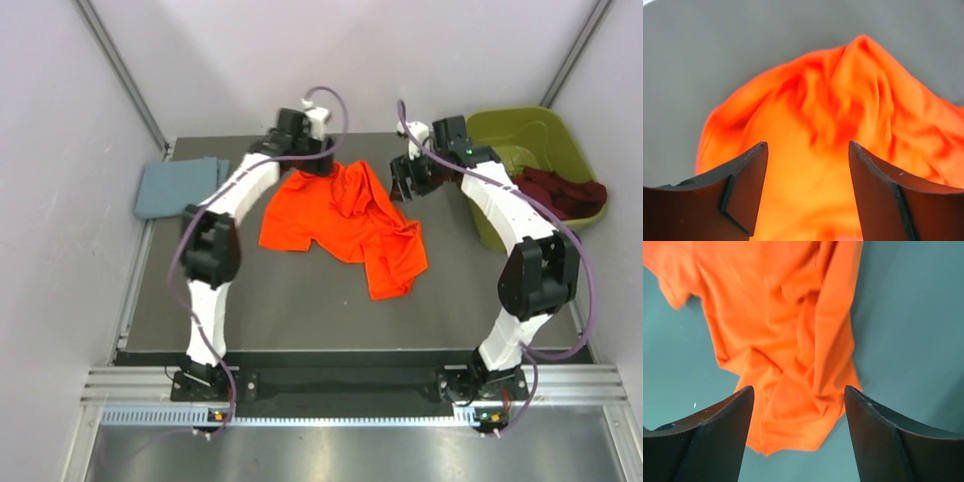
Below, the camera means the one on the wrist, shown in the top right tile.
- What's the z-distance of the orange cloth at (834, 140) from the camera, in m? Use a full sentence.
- The orange cloth at (834, 140) sits 0.275 m from the camera.
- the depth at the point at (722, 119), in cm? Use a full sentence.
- Relative to the camera, the point at (722, 119) sits at a depth of 25.9 cm.
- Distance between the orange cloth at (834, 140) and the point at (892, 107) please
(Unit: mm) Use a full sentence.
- Taking depth into account, the orange cloth at (834, 140) and the point at (892, 107) are 94 mm apart.
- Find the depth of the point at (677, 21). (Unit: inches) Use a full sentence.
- Measured from the camera, the point at (677, 21) is 10.2 in away.
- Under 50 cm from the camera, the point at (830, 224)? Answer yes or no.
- Yes
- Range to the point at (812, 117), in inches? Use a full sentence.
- The estimated depth of the point at (812, 117) from the camera is 10.8 in.
